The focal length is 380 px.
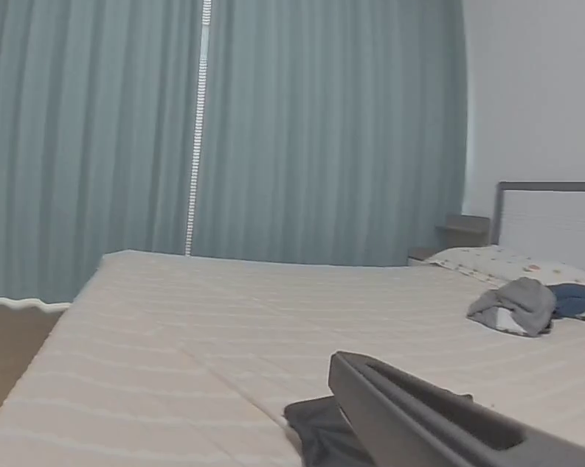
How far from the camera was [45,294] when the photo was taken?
1.687m

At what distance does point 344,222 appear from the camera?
2161 mm

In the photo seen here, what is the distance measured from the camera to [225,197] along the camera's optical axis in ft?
6.293

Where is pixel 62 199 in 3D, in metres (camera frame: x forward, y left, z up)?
(1.657, 1.125, 0.151)

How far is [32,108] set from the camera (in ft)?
5.061

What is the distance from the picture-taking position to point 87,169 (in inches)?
66.12

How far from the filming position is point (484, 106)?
226.5 centimetres

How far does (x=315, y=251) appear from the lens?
6.948ft

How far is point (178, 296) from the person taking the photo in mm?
1035

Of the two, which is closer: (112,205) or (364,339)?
(364,339)

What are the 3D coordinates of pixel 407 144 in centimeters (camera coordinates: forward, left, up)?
(225.4, -67.9, 48.9)

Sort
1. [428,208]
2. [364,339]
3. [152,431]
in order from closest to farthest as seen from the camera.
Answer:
[152,431] → [364,339] → [428,208]

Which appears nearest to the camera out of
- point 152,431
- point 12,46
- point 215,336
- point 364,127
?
point 152,431

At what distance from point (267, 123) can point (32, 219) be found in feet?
4.331

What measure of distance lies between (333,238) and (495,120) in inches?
46.55

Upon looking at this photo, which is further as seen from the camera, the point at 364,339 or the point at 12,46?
the point at 12,46

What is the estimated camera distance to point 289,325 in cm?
94.1

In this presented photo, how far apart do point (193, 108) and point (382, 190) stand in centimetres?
113.8

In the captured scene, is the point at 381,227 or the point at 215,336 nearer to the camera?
the point at 215,336

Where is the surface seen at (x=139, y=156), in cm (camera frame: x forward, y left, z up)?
(175.5, 73.8, 37.6)

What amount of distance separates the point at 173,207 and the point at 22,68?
43.39 inches

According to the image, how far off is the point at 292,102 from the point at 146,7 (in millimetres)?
922

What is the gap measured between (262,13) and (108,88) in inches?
36.53
